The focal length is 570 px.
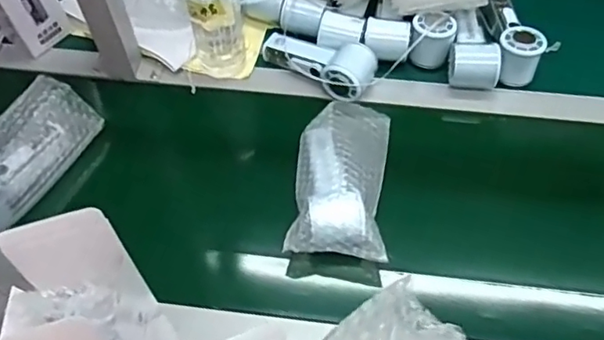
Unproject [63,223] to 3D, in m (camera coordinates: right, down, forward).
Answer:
(-0.158, 0.036, 0.381)

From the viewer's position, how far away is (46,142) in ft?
2.198

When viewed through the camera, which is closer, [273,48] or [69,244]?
[69,244]

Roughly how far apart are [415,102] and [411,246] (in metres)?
0.698

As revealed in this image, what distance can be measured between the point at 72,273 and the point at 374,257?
0.992 feet

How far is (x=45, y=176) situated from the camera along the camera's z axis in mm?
672

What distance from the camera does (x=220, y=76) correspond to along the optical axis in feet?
2.559

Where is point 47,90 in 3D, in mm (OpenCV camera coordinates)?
(-299, -93, 675)

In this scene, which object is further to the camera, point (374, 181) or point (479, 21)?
point (479, 21)

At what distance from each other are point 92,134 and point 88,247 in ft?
1.142

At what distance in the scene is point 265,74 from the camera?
30.85 inches

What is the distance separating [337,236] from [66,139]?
35.0 centimetres

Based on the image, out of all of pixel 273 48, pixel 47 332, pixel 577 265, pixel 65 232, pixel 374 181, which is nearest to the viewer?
pixel 47 332

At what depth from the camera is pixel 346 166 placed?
633 mm

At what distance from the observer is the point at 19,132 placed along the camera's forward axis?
25.69 inches

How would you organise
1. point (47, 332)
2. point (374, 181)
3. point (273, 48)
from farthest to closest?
point (273, 48) → point (374, 181) → point (47, 332)

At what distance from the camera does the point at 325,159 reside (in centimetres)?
65.2

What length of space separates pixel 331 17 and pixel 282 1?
2.91 inches

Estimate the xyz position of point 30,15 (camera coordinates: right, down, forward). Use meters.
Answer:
(-0.357, -0.203, 0.759)

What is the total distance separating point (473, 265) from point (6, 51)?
107.9 centimetres

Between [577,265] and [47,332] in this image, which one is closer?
[47,332]

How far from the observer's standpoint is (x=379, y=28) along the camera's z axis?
75.2cm

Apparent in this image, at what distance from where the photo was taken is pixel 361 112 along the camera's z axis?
2.310 feet
